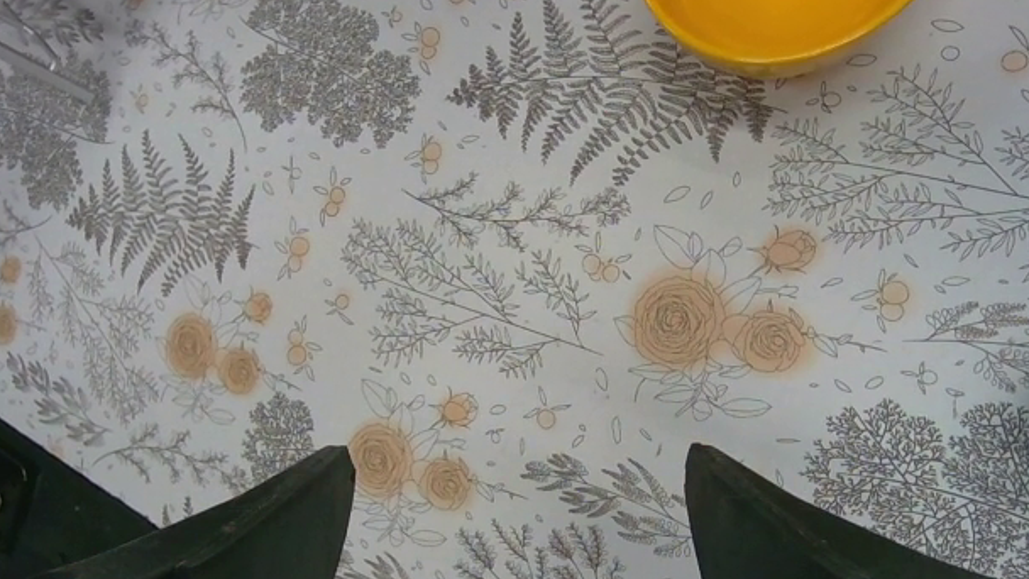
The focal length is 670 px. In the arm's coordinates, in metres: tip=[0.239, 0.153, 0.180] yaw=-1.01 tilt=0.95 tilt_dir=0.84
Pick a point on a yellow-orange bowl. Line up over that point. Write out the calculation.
Yellow-orange bowl: pixel (757, 19)
Where the gripper would land: (650, 425)
Gap right in the picture ≈ 0.048 m
Gap up in the picture ≈ 0.172 m
Picture right, in the arm's axes = (cos(yaw), sin(yaw)) = (cos(-1.01), sin(-1.01)) = (0.532, -0.847)
Picture up, in the arm's axes = (-sin(yaw), cos(yaw)) = (0.847, 0.532)
Move = gap right · picture right + gap up · picture up = 0.048 · (0.532, -0.847) + 0.172 · (0.847, 0.532) = (0.171, 0.051) m
Target = tip + move = (0.239, 0.153) + (0.171, 0.051) = (0.410, 0.204) m
Distance to move = √(0.171² + 0.051²) = 0.178 m
Lined up before the move (within 0.02 m)? 0.178 ≥ 0.02, so no
